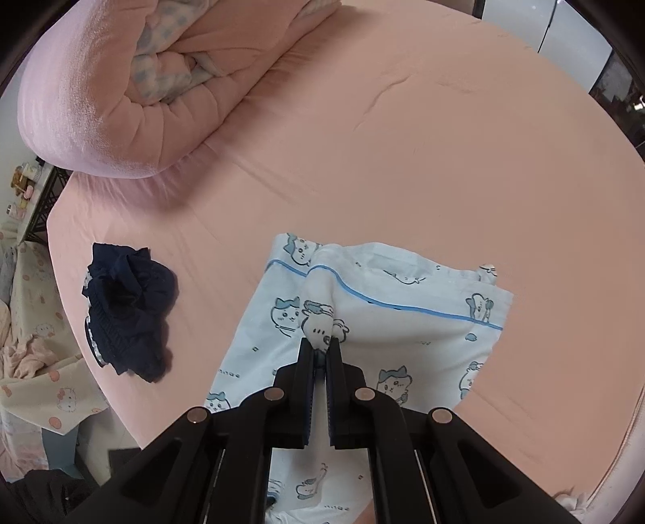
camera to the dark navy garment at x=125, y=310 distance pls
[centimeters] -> 19.3 cm.
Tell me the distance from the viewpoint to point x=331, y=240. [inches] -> 8.4 in.
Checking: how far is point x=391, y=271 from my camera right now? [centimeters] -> 18.3 cm.
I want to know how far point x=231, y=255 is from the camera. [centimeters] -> 22.5 cm.
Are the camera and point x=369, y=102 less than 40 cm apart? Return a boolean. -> True
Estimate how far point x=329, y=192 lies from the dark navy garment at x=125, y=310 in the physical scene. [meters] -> 0.237 m.
